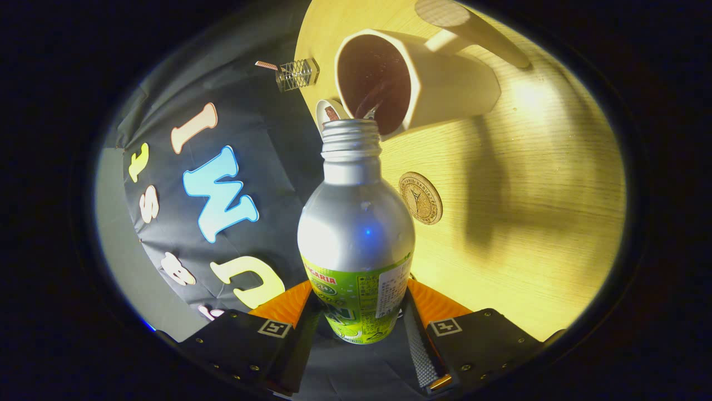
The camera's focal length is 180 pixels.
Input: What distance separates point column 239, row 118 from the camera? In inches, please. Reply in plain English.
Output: The camera sees point column 239, row 118 at a depth of 20.1 in.
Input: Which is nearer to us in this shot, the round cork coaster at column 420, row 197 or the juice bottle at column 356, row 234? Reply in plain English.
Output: Comparing the round cork coaster at column 420, row 197 and the juice bottle at column 356, row 234, the smaller distance from the camera belongs to the juice bottle.
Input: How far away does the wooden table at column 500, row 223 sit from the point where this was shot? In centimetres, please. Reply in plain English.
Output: The wooden table at column 500, row 223 is at a depth of 15.4 cm.
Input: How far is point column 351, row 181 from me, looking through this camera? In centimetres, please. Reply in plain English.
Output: The range from the camera to point column 351, row 181 is 8.0 cm.
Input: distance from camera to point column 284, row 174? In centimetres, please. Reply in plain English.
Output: The camera is separated from point column 284, row 174 by 60.5 cm.
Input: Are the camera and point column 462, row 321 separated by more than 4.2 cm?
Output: Yes.
